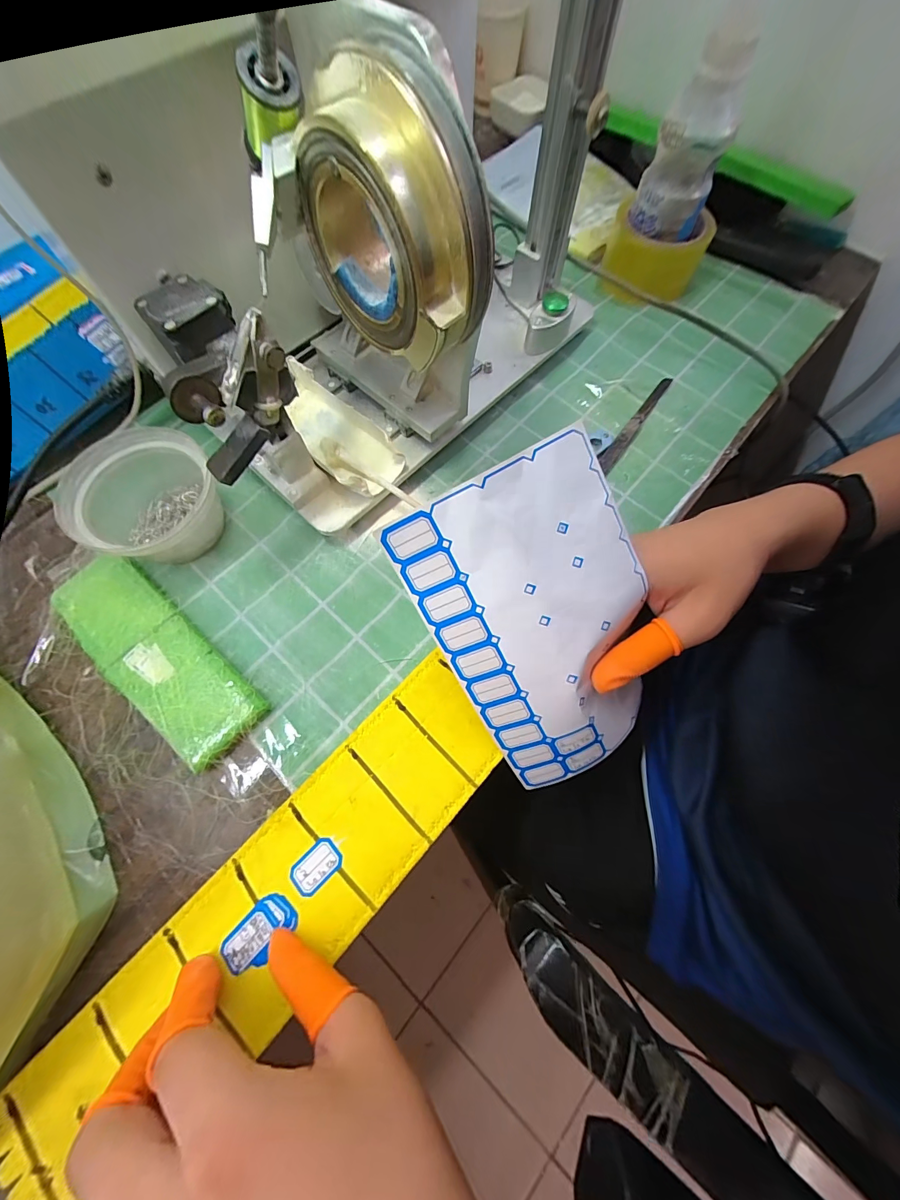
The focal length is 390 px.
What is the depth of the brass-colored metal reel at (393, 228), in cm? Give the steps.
Endpoints: (356, 45), (422, 371)
Physical size ≈ 17.2 cm
Size in pixels = sqrt((422 - 356)^2 + (371 - 45)^2) = 333 px
Depth = focal length * physical size / size in pixels = 390 * 17.2 / 333 = 20.1 cm
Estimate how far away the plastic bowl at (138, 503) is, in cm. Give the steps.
Endpoints: (51, 494), (220, 495)
Physical size ≈ 12.7 cm
Size in pixels = sqrt((220 - 51)^2 + (495 - 494)^2) = 169 px
Depth = focal length * physical size / size in pixels = 390 * 12.7 / 169 = 29.3 cm
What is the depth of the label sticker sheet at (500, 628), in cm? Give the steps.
Endpoints: (466, 481), (612, 753)
Physical size ≈ 17.5 cm
Size in pixels = sqrt((612 - 466)^2 + (753 - 481)^2) = 309 px
Depth = focal length * physical size / size in pixels = 390 * 17.5 / 309 = 22.1 cm
